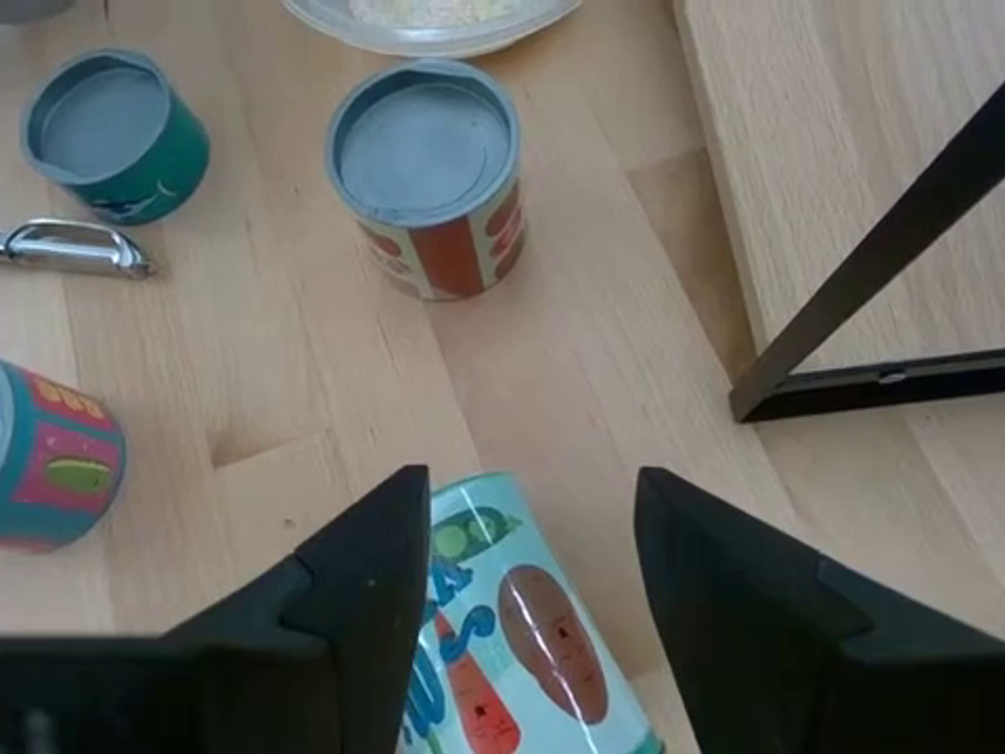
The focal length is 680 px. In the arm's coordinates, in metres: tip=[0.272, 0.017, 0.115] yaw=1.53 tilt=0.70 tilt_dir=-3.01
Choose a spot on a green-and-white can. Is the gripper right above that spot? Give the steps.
Green-and-white can: pixel (509, 650)
Spot straight below the gripper: (563, 555)
Error right in the image ≈ -0.012 m
Error up in the image ≈ -0.027 m
Image right, in the arm's axes = (cos(yaw), sin(yaw)) = (cos(1.53), sin(1.53)) = (0.041, 0.999)
Image up, in the arm's axes = (-sin(yaw), cos(yaw)) = (-0.999, 0.041)
Move = error right × image right + error up × image up = -0.012 × (0.041, 0.999) + (-0.027) × (-0.999, 0.041) = (0.026, -0.013) m
New position = tip + move = (0.272, 0.017) + (0.026, -0.013) = (0.298, 0.004) m
Length of the move = √(0.026² + (-0.013)²) = 0.029 m
Lined up (within 0.02 m)? 0.029 ≥ 0.02, so no
